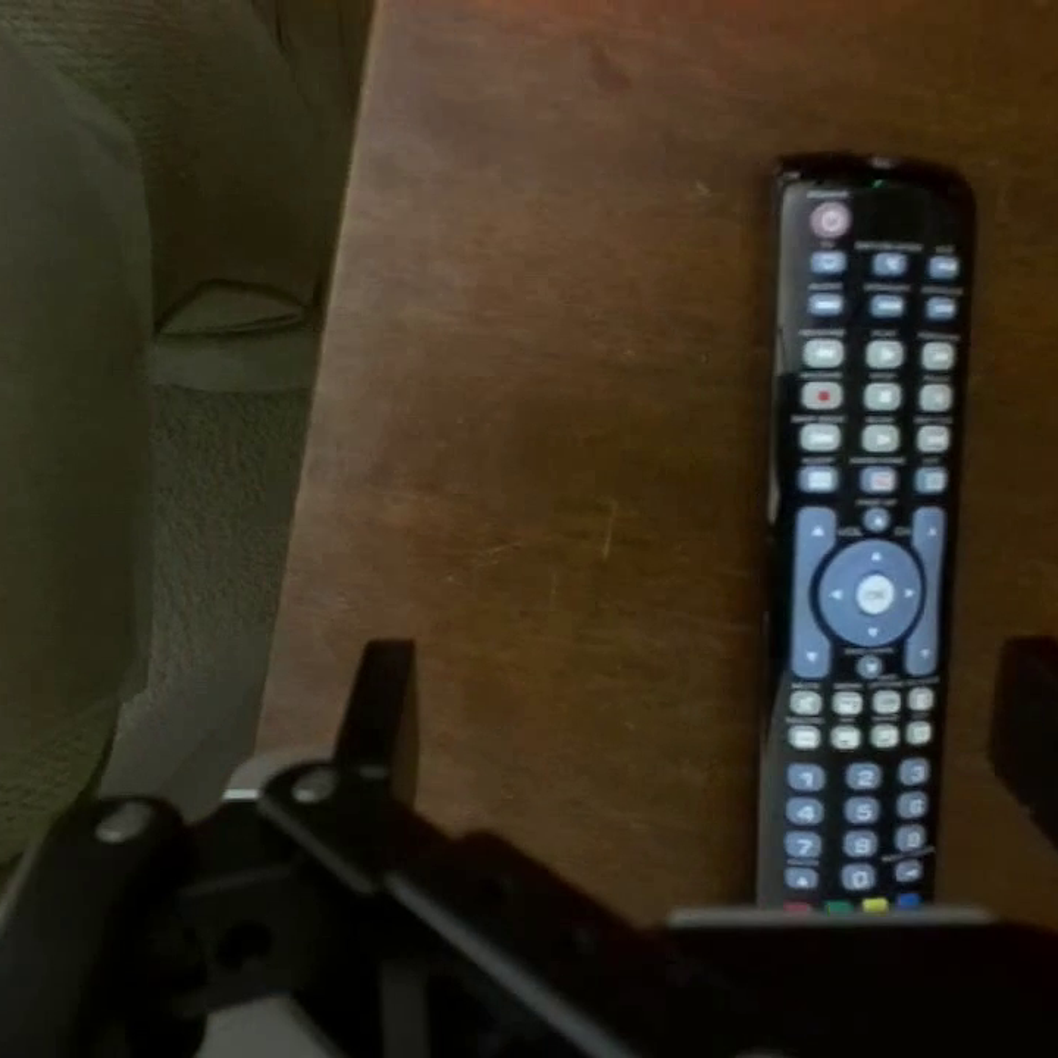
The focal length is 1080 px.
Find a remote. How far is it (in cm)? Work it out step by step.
Pixel: (870, 210)
Endpoints: (770, 531), (954, 536)
Span in the image = sqrt((954 - 770)^2 + (536 - 531)^2) = 184 px
Actual span: about 4.4 cm
Depth = focal length * actual span / span in the image = 1080 * 4.4 / 184 = 25.8 cm
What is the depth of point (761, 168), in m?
0.271
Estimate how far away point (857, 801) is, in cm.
25.7
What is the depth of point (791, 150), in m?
0.270
